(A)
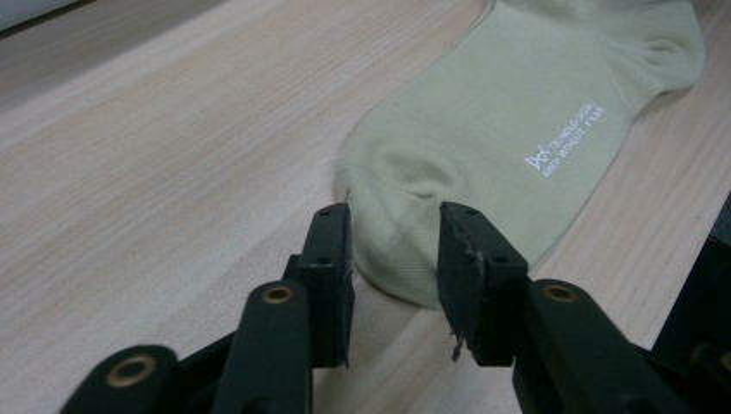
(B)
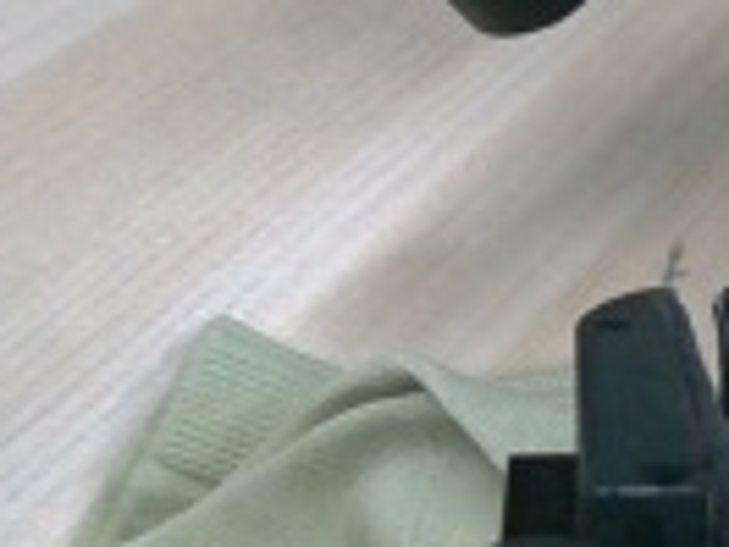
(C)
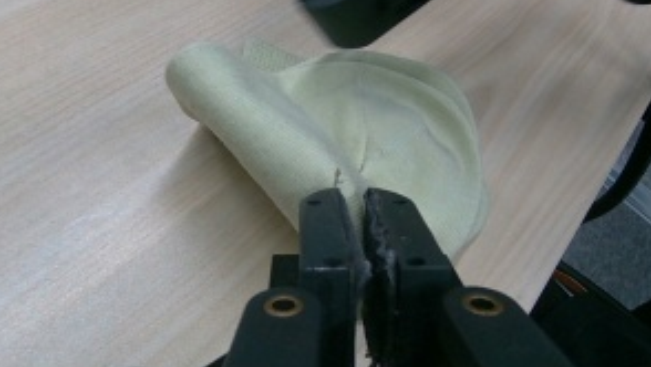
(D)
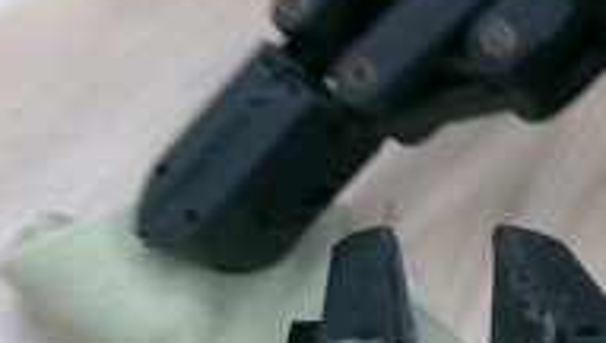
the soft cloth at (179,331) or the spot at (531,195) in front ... the soft cloth at (179,331)
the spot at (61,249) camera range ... 13.1 centimetres
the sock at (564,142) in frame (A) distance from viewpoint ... 14.9 centimetres
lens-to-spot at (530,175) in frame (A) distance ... 14.0 centimetres
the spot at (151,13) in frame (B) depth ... 20.1 centimetres
